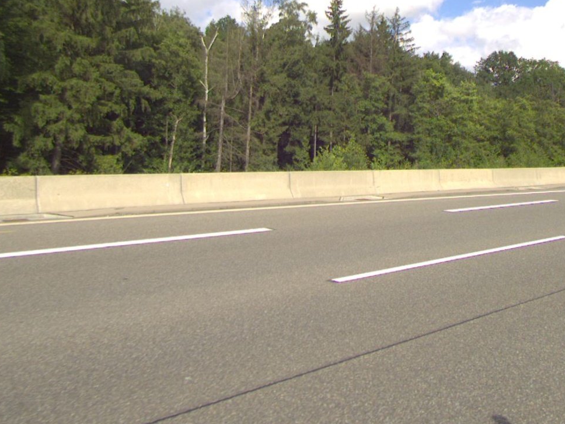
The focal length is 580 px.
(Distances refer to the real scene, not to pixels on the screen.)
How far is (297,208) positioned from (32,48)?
101 ft

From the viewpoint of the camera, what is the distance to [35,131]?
125ft

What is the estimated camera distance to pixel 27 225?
11.1 metres

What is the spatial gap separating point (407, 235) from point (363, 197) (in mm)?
7979

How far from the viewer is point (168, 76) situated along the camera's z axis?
48840 millimetres

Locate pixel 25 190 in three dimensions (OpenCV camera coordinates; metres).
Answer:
(-5.54, -0.46, 12.63)

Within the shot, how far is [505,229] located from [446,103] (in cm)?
6343

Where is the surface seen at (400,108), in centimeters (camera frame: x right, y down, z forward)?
(1237, -1039, 5997)

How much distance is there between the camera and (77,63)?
36.8 m

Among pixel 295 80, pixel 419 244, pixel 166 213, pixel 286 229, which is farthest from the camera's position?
pixel 295 80

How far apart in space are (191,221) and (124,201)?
274 centimetres

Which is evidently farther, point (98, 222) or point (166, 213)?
point (166, 213)

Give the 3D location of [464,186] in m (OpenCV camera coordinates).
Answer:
(6.88, -0.94, 21.81)

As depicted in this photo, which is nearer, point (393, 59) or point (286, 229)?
point (286, 229)

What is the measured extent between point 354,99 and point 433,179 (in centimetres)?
4236

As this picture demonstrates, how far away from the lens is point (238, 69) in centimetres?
4452

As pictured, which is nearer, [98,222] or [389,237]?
[389,237]

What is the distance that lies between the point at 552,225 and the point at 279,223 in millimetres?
5581

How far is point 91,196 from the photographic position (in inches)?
531

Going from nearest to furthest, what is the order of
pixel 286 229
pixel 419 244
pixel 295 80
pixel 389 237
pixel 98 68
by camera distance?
pixel 419 244 < pixel 389 237 < pixel 286 229 < pixel 98 68 < pixel 295 80

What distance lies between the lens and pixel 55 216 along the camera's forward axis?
41.4ft

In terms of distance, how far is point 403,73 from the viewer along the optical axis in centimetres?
6154

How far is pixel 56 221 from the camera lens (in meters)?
11.8
